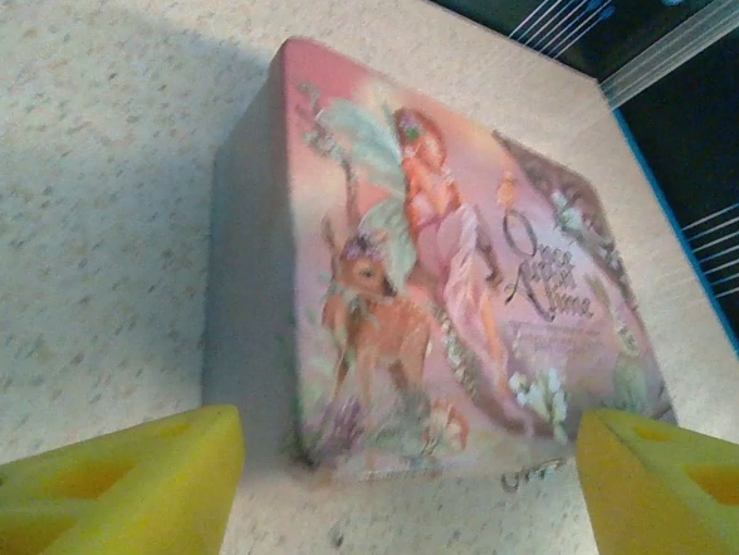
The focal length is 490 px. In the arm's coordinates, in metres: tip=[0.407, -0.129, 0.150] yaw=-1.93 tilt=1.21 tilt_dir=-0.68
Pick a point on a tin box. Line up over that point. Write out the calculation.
Tin box: at (427, 291)
Spot straight below the gripper: (274, 477)
Error right in the picture: about 0.049 m
Error up in the picture: about 0.073 m
Picture right, in the arm's axes = (cos(yaw), sin(yaw)) = (cos(-1.93), sin(-1.93)) = (-0.352, -0.936)
Picture up, in the arm's axes = (-sin(yaw), cos(yaw)) = (0.936, -0.352)
Move = error right * picture right + error up * picture up = 0.049 * (-0.352, -0.936) + 0.073 * (0.936, -0.352) = (0.051, -0.072) m
New position = tip + move = (0.407, -0.129) + (0.051, -0.072) = (0.458, -0.201) m
Length of the move = sqrt(0.051^2 + (-0.072)^2) = 0.088 m
Lined up before moving (within 0.02 m)? 0.088 >= 0.02, so no
